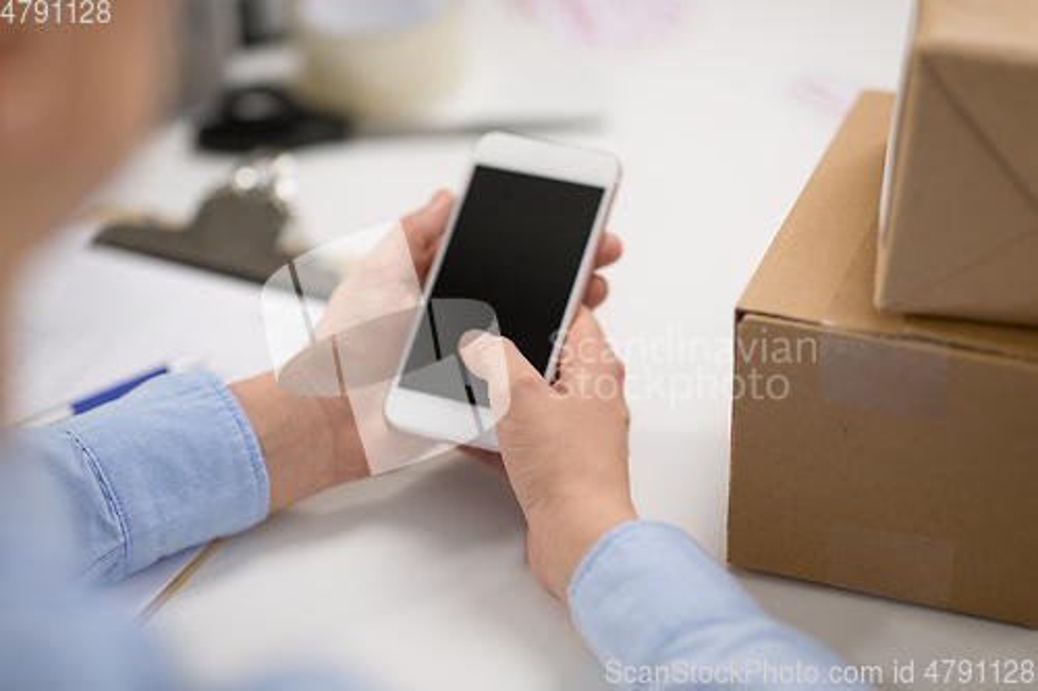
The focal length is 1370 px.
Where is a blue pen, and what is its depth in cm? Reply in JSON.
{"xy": [106, 395], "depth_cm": 66.1}
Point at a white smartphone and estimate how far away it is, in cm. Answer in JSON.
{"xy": [503, 279], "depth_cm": 64.1}
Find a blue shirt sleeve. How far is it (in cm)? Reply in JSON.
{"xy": [686, 621], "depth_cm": 50.1}
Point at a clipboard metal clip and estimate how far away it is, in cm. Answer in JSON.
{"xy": [235, 227], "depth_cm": 79.1}
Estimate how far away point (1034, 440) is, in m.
0.51
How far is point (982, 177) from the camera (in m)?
0.47
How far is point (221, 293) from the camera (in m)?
0.76
